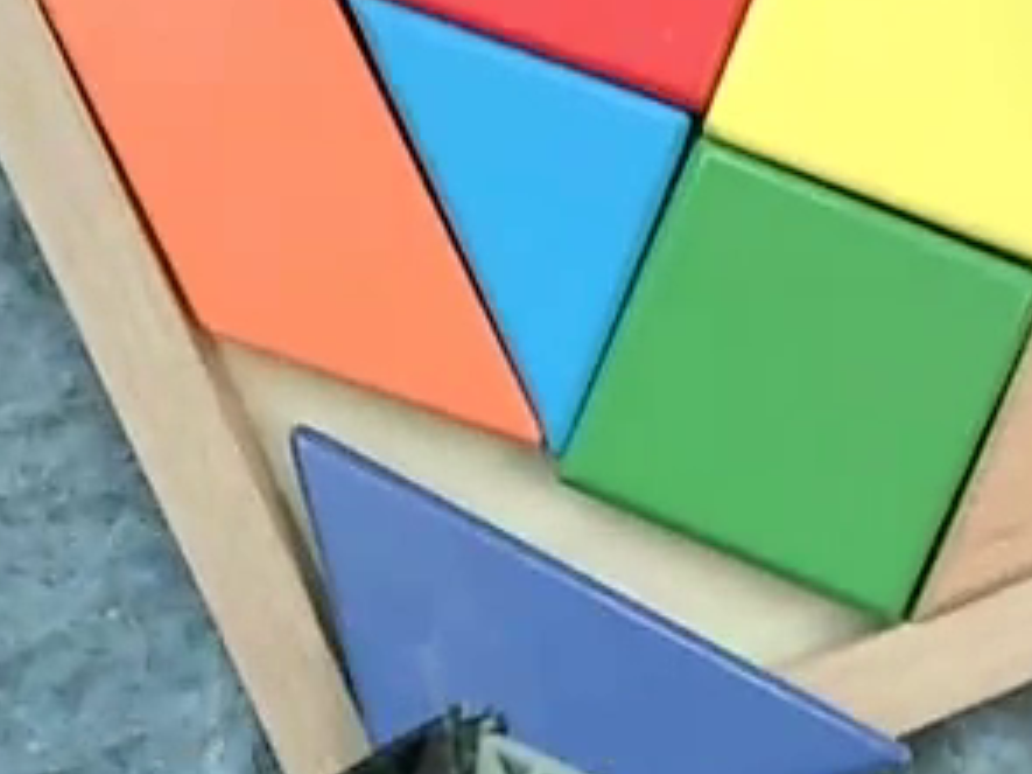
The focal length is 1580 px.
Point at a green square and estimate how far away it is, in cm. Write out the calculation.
Location: (802, 379)
Opposite edges: (626, 305), (973, 454)
Size in the image = sqrt((973 - 626)^2 + (454 - 305)^2) = 378 px
True size ≈ 3.5 cm
Distance = focal length * true size / size in the image = 1580 * 3.5 / 378 = 14.6 cm
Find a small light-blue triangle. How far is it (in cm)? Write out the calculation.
Location: (543, 187)
Opposite edges: (450, 221), (682, 115)
Size in the image = sqrt((682 - 450)^2 + (221 - 115)^2) = 255 px
True size ≈ 2.4 cm
Distance = focal length * true size / size in the image = 1580 * 2.4 / 255 = 14.9 cm
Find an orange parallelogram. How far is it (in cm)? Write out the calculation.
Location: (264, 148)
Opposite edges: (146, 216), (382, 101)
Size in the image = sqrt((382 - 146)^2 + (216 - 101)^2) = 263 px
True size ≈ 2.5 cm
Distance = focal length * true size / size in the image = 1580 * 2.5 / 263 = 15.0 cm
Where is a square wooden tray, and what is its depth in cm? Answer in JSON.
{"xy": [120, 288], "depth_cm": 15.3}
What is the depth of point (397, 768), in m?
0.122
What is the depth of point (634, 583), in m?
0.158
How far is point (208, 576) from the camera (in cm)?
15.6
